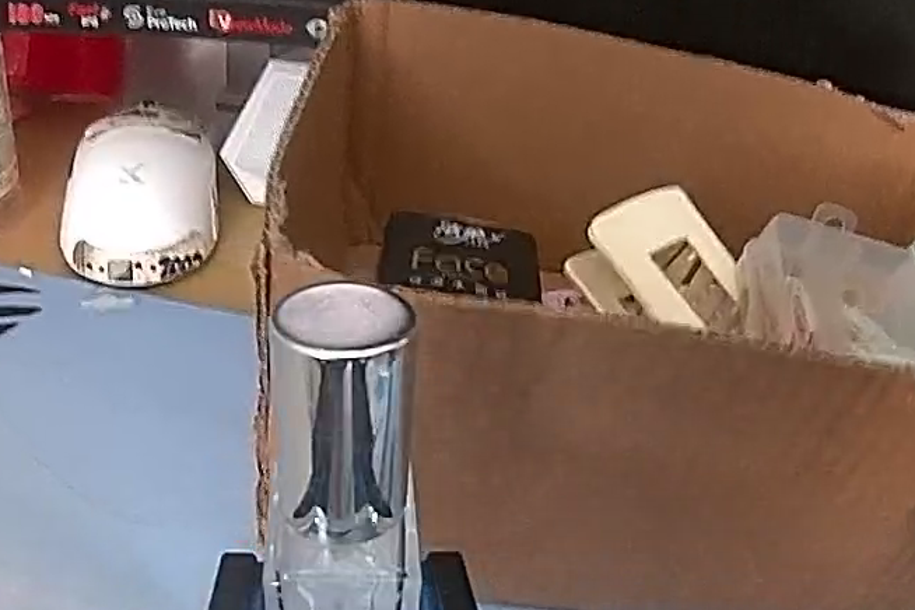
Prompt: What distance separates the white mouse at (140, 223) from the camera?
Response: around 12.5 in

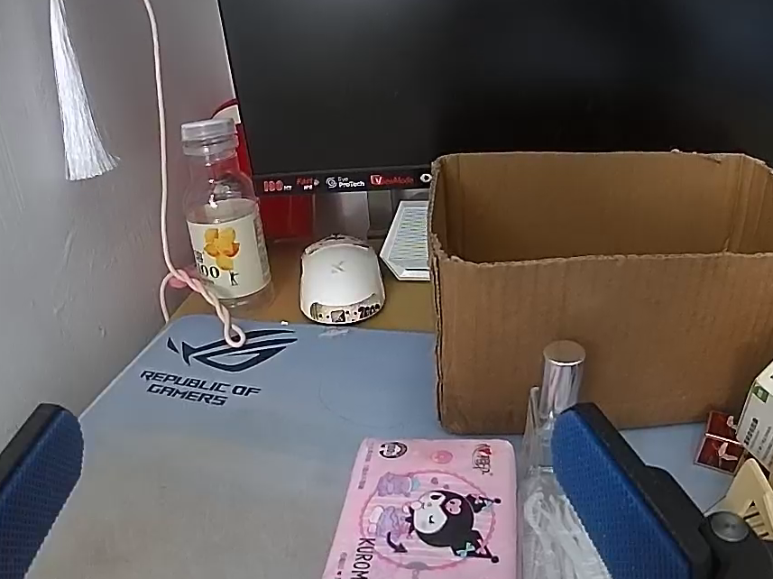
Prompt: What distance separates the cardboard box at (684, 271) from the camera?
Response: around 7.9 in

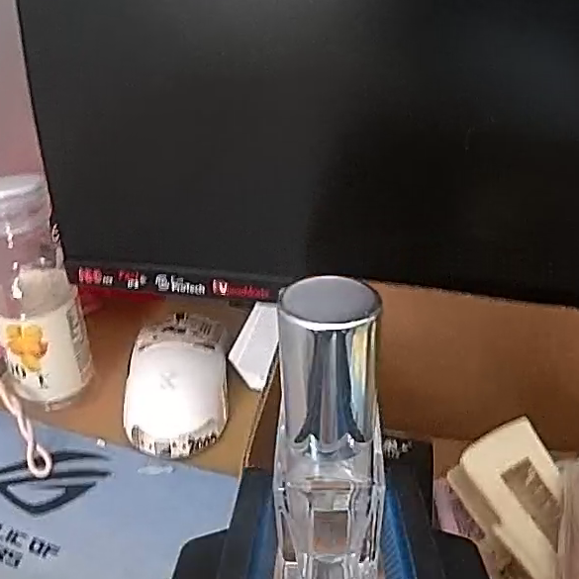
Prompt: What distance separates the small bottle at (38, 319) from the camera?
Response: around 12.4 in

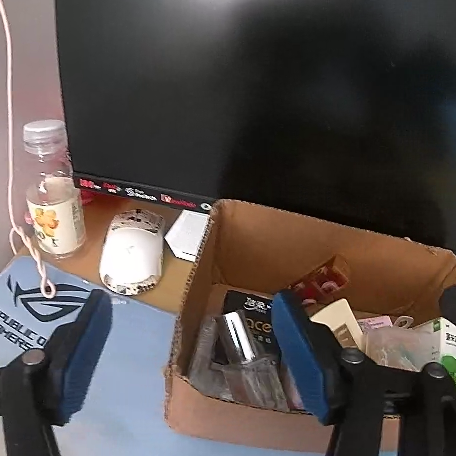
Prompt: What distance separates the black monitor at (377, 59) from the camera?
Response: around 5.8 in

